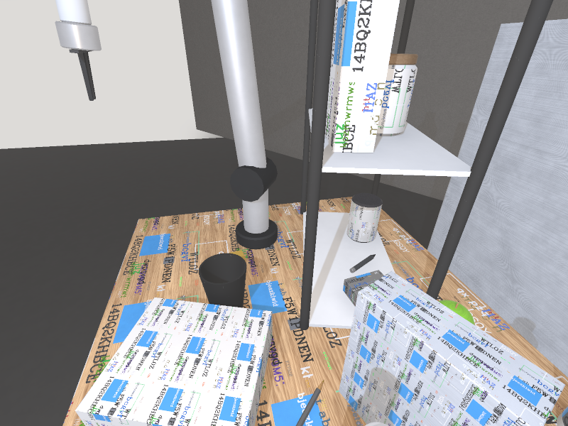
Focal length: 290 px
**Can you see whether the pen at (362, 263) or the cup at (223, 273) is farther from the camera?**
the pen

**Report the depth value at the can at (364, 217).**
69.3 cm

**Compute the depth of the surface at (241, 277) in camera coordinates.**
48.7 cm

**Determine whether the surface at (143, 425) or the surface at (546, 220) is closer to the camera.**
the surface at (143, 425)

**The surface at (312, 254) closer than the surface at (95, 35)? (yes/no)**
yes

**Of the surface at (447, 30) and the surface at (296, 216), which lies nearer to the camera?**
the surface at (296, 216)

**Distance from the can at (364, 217) to the cup at (223, 273)?**
35.8 cm

